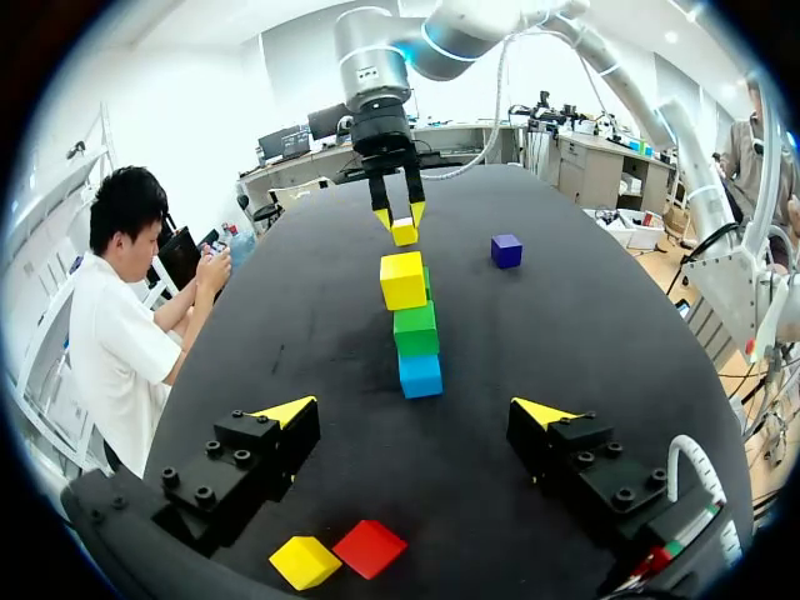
Q1. Give me the range from the camera to the green cube at (x=415, y=334). Tell me briefly.
A1. From the lens, the green cube at (x=415, y=334) is about 185 millimeters away.

Q2. How far does the yellow cube at (x=401, y=269) extend at its longest? Tell me briefly.
A2. A ruler laid along the yellow cube at (x=401, y=269) would read about 42 millimeters.

Q3. Let me know whether the green cube at (x=415, y=334) exceeds 50 millimeters in width.
A3. No.

Q4. Quick one: depth of the yellow cube at (x=401, y=269)? Tell me briefly.
A4. The depth of the yellow cube at (x=401, y=269) is 186 millimeters.

Q5. Tell me the width of the yellow cube at (x=401, y=269) in the real world. Tell me briefly.
A5. The yellow cube at (x=401, y=269) is roughly 30 millimeters across.

Q6. In this picture, how far from the camera is the purple cube at (x=506, y=249)? Tell me briefly.
A6. The purple cube at (x=506, y=249) is at a depth of 297 millimeters.

